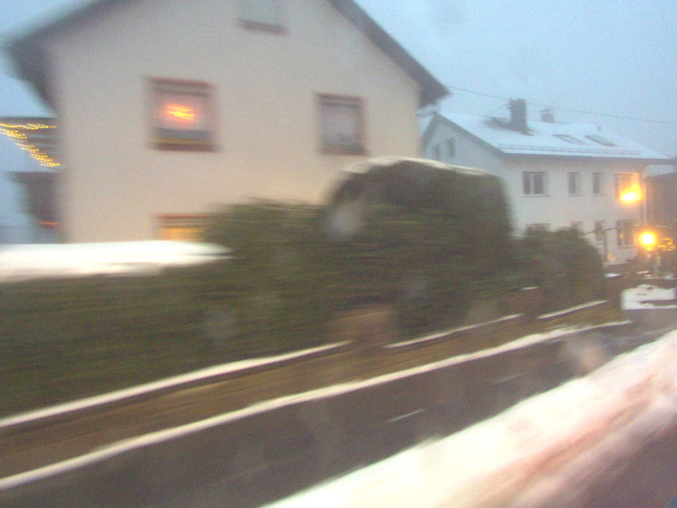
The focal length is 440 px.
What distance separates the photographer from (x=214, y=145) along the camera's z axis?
371 inches

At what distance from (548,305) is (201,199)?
7.04m

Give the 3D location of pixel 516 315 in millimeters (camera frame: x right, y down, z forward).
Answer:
(2632, 875, 6385)

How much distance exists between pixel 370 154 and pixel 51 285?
28.3ft

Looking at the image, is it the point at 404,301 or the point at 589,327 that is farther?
the point at 589,327

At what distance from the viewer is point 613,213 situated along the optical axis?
25650 mm

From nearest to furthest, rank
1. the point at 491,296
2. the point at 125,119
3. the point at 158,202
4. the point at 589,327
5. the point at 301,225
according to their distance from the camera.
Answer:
1. the point at 125,119
2. the point at 301,225
3. the point at 491,296
4. the point at 589,327
5. the point at 158,202

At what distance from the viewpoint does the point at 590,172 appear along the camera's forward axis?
2487 cm

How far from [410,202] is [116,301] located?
340 centimetres

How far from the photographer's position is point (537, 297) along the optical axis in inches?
270

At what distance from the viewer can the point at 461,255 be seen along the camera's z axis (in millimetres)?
5747

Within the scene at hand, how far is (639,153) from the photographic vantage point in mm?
25956

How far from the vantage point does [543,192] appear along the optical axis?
23986 mm

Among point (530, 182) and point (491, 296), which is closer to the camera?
point (491, 296)

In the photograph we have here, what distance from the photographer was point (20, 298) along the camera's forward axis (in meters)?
3.00

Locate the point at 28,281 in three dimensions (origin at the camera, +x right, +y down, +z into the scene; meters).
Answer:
(-2.05, 0.17, 3.03)

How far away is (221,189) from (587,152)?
22.6m

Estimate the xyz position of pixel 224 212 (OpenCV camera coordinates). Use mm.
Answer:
(-2442, -861, 9598)

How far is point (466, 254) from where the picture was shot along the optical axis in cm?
578

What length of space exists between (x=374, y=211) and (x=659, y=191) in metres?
29.1

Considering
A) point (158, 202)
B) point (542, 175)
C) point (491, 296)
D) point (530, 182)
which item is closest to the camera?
point (491, 296)

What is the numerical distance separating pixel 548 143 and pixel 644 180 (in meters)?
7.52

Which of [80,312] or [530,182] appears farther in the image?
[530,182]
